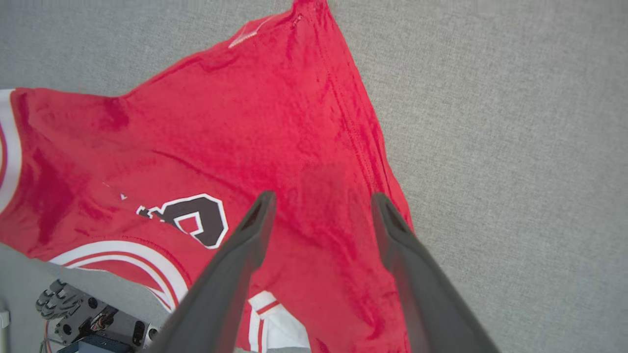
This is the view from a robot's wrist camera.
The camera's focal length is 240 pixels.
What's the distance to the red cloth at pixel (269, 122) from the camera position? It's roughly 8.1 inches from the lens.
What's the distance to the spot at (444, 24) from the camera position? It's roughly 7.6 inches from the lens.
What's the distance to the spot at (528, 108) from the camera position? It's roughly 7.5 inches from the lens.
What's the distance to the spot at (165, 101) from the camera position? It's roughly 8.3 inches from the lens.
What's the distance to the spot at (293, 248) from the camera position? It's roughly 7.8 inches from the lens.
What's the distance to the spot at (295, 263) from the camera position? It's roughly 7.7 inches from the lens.
